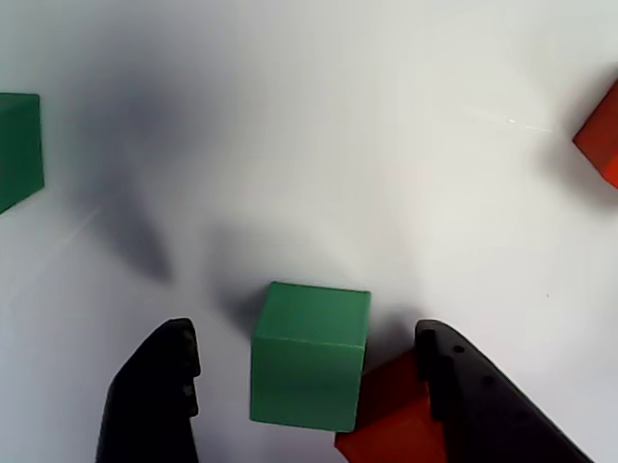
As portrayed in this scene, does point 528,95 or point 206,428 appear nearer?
point 528,95

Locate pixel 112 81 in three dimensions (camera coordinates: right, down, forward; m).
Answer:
(-0.051, -0.032, 0.101)

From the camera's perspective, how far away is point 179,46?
0.318 feet

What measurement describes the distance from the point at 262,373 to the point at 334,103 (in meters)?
0.053

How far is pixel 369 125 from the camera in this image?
0.330 ft

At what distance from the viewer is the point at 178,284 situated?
0.118 meters

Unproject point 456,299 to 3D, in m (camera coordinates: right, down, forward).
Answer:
(0.023, 0.015, 0.111)

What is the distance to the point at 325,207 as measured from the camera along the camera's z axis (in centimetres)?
10.8

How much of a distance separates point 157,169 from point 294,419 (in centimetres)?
6.0

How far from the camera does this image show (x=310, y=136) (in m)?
0.103

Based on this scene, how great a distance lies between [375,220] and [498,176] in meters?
0.027

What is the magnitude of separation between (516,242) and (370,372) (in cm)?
4.5

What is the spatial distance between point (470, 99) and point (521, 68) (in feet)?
0.040

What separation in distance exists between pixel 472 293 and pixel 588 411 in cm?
5.1

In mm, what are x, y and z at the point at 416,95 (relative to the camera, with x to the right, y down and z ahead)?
(13, -25, 98)

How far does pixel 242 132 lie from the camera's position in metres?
0.103

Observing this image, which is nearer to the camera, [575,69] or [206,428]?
[575,69]

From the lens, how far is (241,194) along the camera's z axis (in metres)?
0.108

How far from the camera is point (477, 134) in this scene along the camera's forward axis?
99 millimetres

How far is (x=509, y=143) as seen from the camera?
0.323 feet
